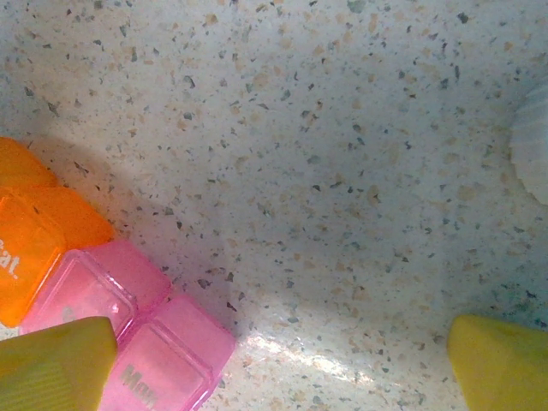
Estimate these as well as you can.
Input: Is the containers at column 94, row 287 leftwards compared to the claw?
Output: yes
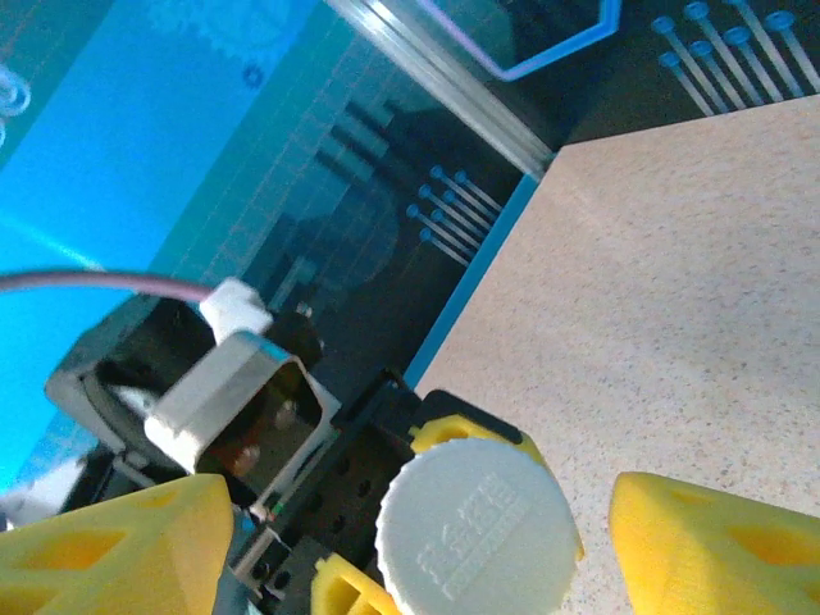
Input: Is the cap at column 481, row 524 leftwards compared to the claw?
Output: no
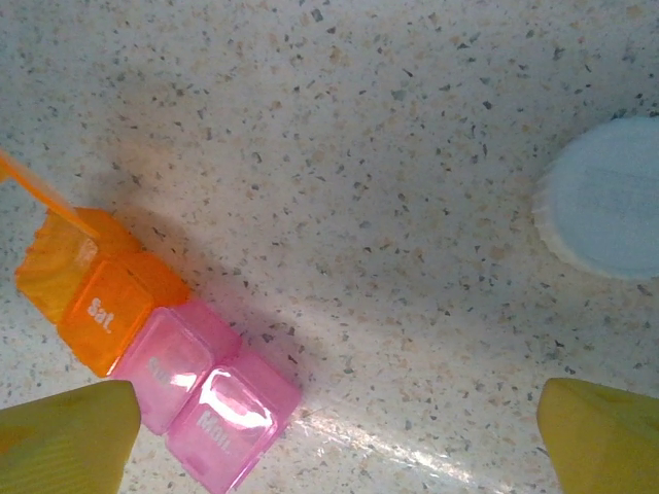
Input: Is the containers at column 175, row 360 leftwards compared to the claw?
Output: yes
